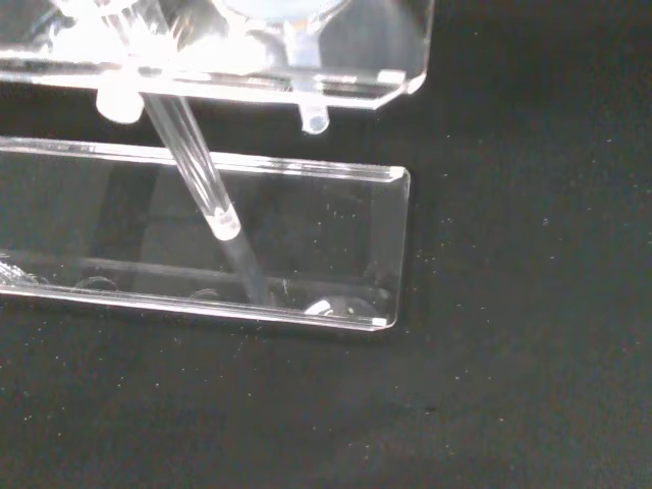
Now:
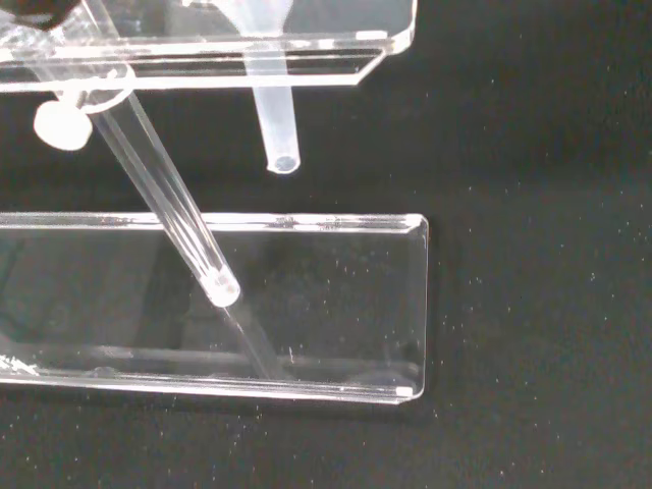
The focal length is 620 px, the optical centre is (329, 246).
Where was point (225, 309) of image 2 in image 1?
[227, 242]
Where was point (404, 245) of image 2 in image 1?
[388, 193]
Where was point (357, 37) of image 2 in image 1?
[380, 77]
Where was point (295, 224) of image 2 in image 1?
[291, 168]
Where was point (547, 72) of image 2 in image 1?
[526, 35]
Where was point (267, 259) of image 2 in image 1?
[264, 198]
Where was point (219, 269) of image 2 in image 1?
[225, 210]
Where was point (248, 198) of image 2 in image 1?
[246, 138]
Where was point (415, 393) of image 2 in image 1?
[388, 324]
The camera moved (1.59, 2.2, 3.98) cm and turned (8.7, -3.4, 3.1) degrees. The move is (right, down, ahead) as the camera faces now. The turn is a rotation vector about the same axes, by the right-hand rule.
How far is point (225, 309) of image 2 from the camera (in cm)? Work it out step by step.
Same point in image 1: (227, 242)
Lens distortion: small
Without the rotation = (227, 242) rotated by (-8.7, 3.4, -3.1) degrees = (266, 341)
Parallax in x = 266 - 225 = 41 px
Pixels from centre = 266 - 329 = -63 px
Depth = (focal length * move right - pixels from centre * move ahead) / parallax = (620 * 1.59 - (-63) * 3.98) / 41 = (985.8 - (-250.74)) / 41 = 1236.54 / 41 = 30.2 cm
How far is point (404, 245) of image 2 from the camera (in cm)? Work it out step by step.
Same point in image 1: (388, 193)
Lens distortion: small
Without the rotation = (388, 193) rotated by (-8.7, 3.4, -3.1) degrees = (425, 283)
Parallax in y = 283 - 245 = 38 px
Pixels from centre = 283 - 246 = 37 px
Depth = (focal length * move down - pixels from centre * move ahead) / parallax = (620 * 2.2 - 37 * 3.98) / 38 = (1364 - 147.26) / 38 = 1216.74 / 38 = 32.0 cm
